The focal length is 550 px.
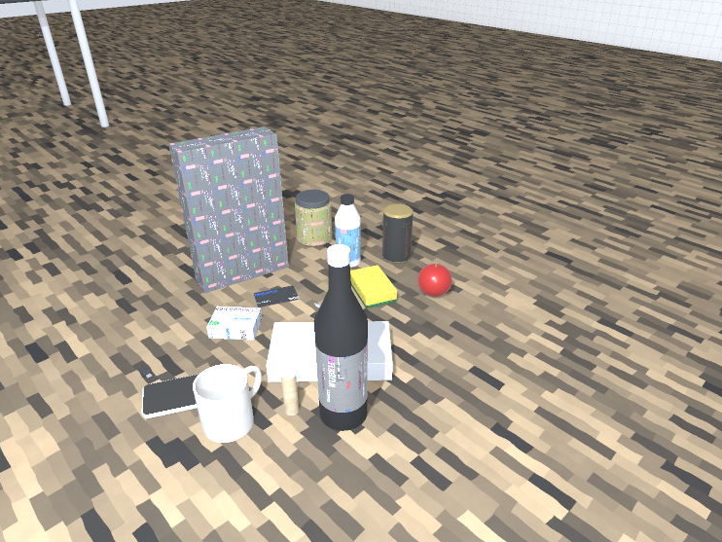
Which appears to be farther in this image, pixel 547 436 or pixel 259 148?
pixel 259 148

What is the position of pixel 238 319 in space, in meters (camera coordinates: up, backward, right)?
(-0.092, -1.044, -0.230)

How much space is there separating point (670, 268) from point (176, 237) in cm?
116.7

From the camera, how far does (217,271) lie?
3.798ft

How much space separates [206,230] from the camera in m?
1.10

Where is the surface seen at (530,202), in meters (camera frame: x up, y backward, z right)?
(0.189, -1.531, 0.472)

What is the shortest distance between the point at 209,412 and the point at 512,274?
28.50 inches

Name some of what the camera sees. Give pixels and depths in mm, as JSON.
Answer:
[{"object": "bottle", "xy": [342, 347], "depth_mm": 761}, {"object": "jar", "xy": [313, 218], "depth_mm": 1282}, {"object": "box", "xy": [232, 205], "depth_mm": 1107}]

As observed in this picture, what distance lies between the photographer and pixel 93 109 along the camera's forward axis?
2.27m

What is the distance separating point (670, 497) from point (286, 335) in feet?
2.10

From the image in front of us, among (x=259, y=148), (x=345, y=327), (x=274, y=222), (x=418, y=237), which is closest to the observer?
(x=345, y=327)

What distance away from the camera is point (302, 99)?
239.5 centimetres

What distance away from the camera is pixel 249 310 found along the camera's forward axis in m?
1.07

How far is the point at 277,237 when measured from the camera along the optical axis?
3.937ft

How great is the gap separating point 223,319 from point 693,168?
60.73 inches

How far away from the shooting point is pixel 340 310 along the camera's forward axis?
745mm

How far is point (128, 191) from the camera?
63.05 inches

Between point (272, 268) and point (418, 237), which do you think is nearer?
point (272, 268)
